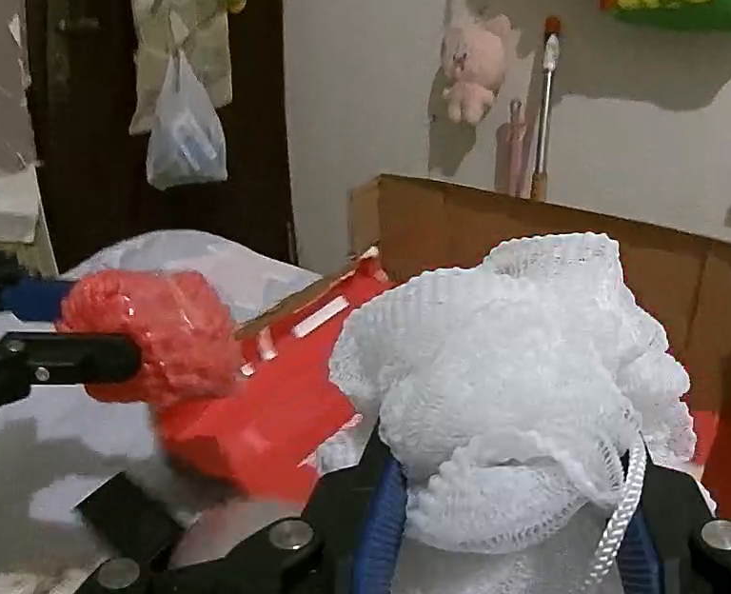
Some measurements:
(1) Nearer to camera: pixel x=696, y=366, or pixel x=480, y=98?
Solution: Pixel x=696, y=366
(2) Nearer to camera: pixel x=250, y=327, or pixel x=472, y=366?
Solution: Pixel x=472, y=366
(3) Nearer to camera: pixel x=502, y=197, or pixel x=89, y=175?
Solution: Pixel x=502, y=197
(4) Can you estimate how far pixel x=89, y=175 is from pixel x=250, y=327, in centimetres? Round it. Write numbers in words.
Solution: One hundred six centimetres
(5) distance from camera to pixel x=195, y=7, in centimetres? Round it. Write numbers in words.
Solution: One hundred thirty centimetres
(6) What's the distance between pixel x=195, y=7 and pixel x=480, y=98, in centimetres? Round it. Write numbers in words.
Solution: Seventy-five centimetres
